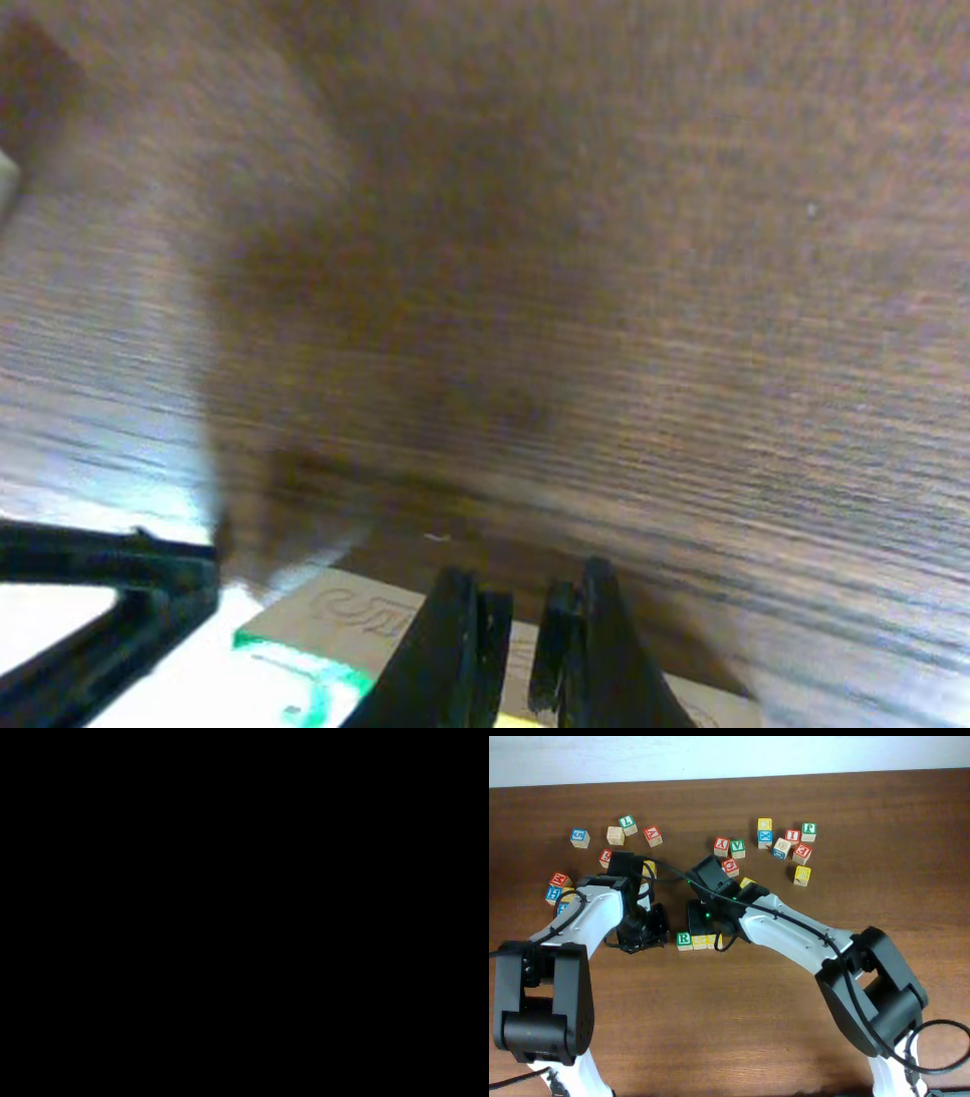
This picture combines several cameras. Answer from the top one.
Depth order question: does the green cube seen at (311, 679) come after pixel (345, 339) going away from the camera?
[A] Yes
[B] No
B
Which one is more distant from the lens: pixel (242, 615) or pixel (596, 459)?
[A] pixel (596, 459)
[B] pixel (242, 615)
B
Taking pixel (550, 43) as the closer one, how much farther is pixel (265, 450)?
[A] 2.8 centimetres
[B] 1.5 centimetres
A
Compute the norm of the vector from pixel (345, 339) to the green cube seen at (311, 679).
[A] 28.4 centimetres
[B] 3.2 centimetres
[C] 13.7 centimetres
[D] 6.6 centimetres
D
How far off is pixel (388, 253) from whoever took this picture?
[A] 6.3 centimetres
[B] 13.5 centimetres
B
